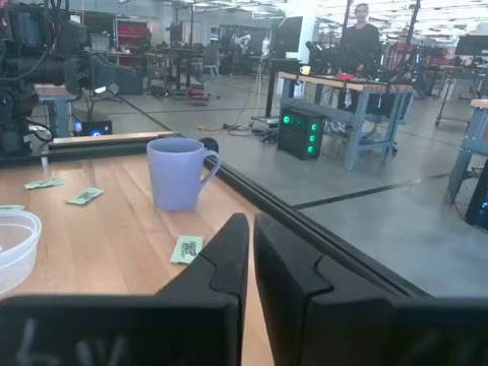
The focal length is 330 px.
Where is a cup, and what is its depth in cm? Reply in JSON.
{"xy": [174, 194], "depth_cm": 51.0}
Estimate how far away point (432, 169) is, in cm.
372.5
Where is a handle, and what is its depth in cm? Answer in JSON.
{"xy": [210, 153], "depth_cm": 54.3}
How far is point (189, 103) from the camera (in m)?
5.105
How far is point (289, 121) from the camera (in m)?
3.589
